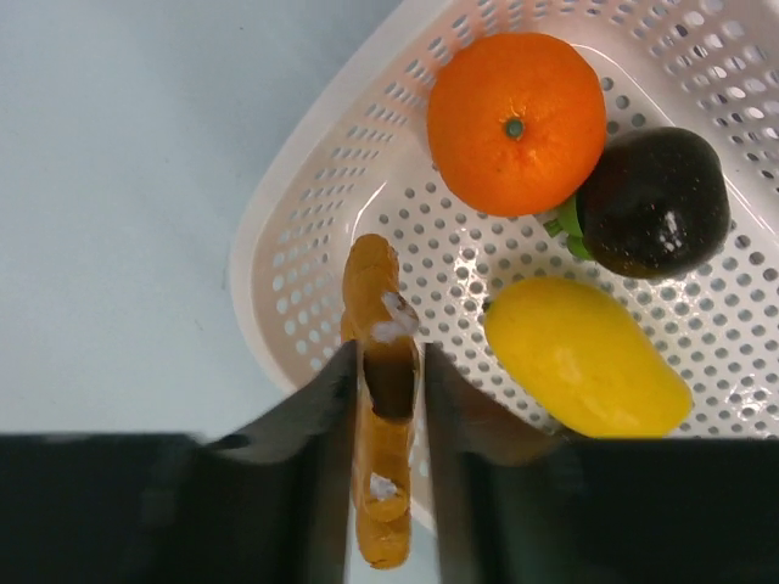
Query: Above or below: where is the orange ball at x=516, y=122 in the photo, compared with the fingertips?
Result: above
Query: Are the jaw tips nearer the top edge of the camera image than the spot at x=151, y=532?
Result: yes
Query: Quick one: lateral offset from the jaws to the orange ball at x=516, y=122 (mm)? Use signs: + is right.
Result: +47
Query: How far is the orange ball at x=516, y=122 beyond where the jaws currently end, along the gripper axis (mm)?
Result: 84
